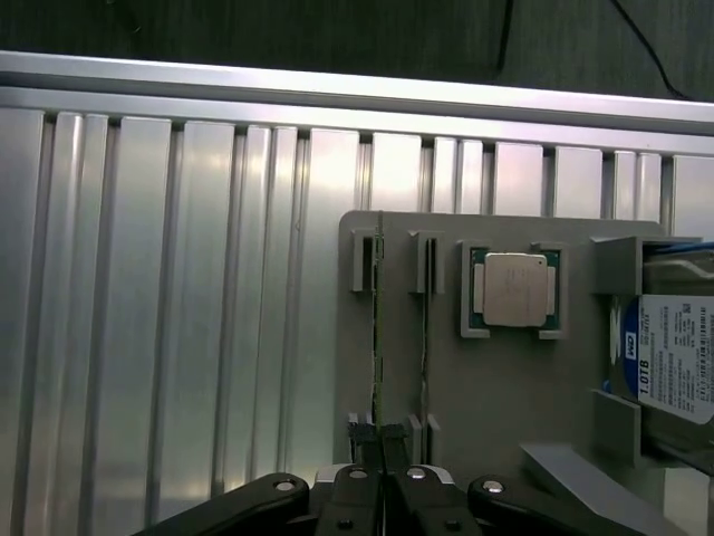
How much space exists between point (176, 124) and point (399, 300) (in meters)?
0.18

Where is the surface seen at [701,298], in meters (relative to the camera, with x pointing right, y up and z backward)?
(0.159, -0.012, -0.200)

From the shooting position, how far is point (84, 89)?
0.28m

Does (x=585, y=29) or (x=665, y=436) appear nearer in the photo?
(x=665, y=436)

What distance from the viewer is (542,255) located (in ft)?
0.85

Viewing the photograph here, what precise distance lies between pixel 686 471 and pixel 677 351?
0.13 metres

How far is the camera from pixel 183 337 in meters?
0.27

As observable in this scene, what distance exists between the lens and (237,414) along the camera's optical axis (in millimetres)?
271

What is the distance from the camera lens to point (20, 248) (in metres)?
0.27

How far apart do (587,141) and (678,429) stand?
0.18 meters

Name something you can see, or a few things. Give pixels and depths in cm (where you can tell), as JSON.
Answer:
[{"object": "hard drive", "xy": [671, 357], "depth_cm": 21.7}, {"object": "ram", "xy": [379, 325]}, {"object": "grey holder", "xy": [503, 390], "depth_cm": 26.8}, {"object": "CPU", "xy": [512, 287], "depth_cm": 25.7}]

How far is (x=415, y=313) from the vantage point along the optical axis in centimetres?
26.7

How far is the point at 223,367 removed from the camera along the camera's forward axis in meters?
0.27

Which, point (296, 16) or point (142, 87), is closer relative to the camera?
point (142, 87)

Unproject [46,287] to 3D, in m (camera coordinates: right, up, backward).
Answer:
(-0.192, -0.009, -0.269)

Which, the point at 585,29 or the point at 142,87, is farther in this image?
the point at 585,29

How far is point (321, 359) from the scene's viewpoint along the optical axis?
270mm

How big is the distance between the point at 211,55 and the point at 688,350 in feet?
3.95
